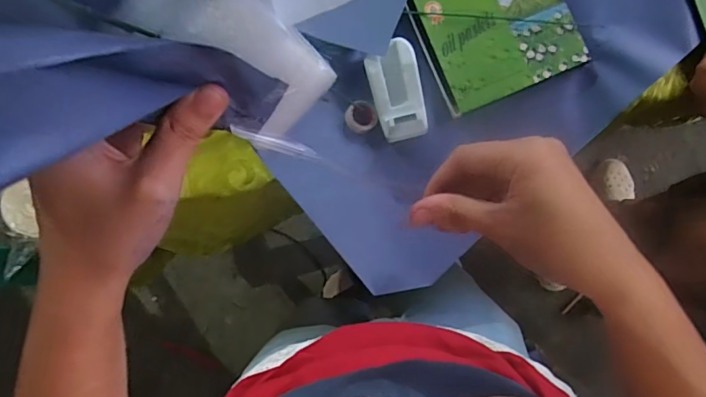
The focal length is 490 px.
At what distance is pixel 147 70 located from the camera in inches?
7.89

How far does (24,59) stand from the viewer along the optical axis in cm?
15.4

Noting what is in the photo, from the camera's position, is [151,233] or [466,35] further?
[466,35]

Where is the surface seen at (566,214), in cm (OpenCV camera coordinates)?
(11.1, 0.8, 24.5)

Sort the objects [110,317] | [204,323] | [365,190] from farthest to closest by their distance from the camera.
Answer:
[204,323] > [365,190] > [110,317]

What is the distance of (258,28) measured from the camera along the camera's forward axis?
0.218m

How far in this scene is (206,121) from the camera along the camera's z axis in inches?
9.19

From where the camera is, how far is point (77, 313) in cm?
23.5

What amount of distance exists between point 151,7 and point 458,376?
0.889 feet

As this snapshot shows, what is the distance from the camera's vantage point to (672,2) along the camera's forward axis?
550 millimetres

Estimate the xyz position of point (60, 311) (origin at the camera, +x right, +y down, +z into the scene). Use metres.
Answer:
(-0.131, 0.051, 0.237)

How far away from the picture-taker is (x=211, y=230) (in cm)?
62.1

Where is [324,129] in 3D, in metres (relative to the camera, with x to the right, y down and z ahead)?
(-0.029, -0.074, 0.532)

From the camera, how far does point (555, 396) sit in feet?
1.416

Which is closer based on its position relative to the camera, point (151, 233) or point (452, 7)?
point (151, 233)

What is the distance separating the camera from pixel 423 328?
49.3cm

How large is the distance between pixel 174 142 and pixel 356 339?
293 millimetres

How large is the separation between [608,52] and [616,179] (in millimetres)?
819

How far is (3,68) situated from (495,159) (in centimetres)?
21.1

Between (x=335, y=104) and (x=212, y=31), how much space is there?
1.101 ft

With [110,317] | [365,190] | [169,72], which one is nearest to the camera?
[169,72]

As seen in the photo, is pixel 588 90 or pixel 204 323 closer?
pixel 588 90

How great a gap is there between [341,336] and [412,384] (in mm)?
172
